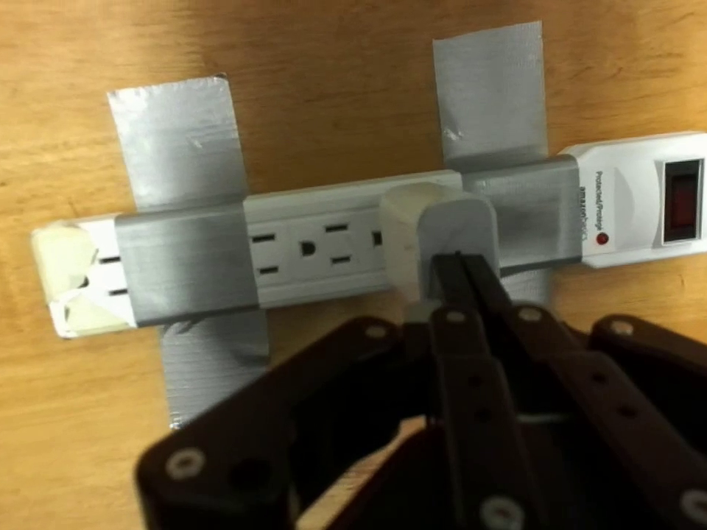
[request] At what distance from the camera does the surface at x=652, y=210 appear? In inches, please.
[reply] Roughly 8.4 inches.
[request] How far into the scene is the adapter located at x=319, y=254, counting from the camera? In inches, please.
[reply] Roughly 8.5 inches.
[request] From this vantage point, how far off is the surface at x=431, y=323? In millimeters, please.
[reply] Roughly 124 millimeters.
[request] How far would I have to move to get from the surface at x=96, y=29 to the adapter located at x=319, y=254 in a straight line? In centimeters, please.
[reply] Roughly 12.5 centimeters.
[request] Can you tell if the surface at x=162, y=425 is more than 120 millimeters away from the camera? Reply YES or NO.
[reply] YES.
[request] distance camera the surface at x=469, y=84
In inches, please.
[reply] Roughly 9.1 inches.
